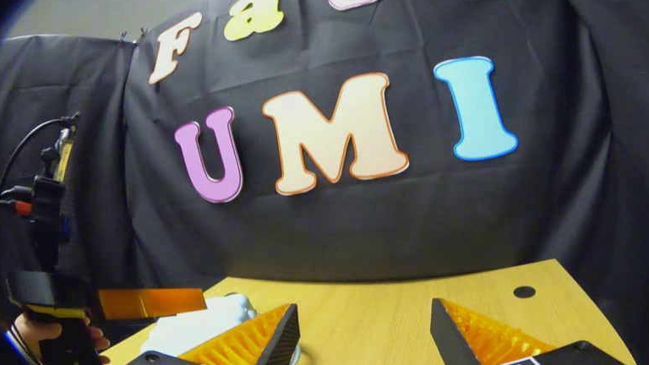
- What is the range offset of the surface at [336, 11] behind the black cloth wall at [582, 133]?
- Approx. 0.251 m.
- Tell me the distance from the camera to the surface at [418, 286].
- Approx. 0.656 m.
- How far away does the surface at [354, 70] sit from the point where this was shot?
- Approx. 0.704 m.
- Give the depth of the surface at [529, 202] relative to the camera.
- Approx. 0.555 m.
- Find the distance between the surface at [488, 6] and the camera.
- Approx. 0.566 m.
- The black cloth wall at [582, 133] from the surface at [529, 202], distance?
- Approx. 0.297 m.
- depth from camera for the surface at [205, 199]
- Approx. 0.871 m.
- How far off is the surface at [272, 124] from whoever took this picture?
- Approx. 0.779 m.
